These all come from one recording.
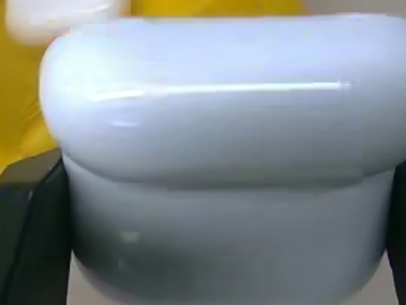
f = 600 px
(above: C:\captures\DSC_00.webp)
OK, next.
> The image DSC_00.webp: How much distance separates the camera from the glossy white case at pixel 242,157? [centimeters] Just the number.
7.5
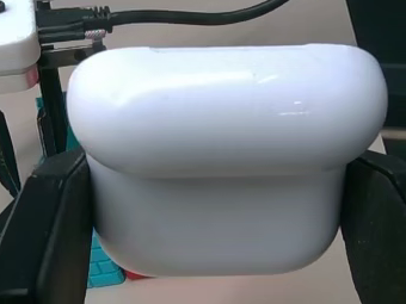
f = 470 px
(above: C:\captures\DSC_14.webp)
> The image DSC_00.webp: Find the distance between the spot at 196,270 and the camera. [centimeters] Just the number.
8.6
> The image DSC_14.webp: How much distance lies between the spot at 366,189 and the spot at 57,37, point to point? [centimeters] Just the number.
14.7
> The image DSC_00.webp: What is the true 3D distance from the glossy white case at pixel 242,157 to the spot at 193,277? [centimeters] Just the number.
2.2
